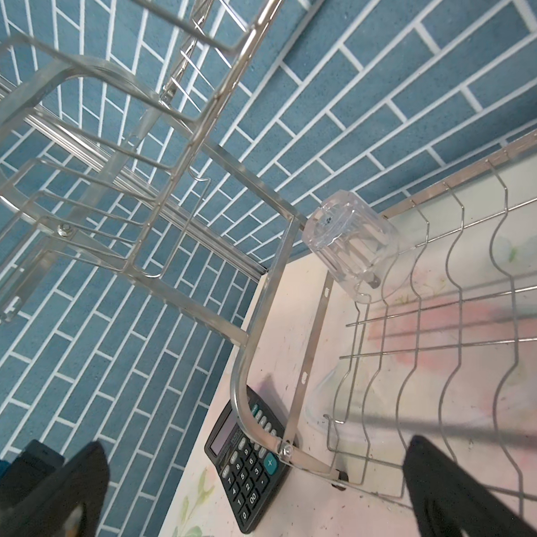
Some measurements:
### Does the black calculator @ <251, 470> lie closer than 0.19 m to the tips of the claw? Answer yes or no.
no

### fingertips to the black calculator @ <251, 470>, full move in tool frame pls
0.003 m right, 0.296 m down, 0.186 m forward

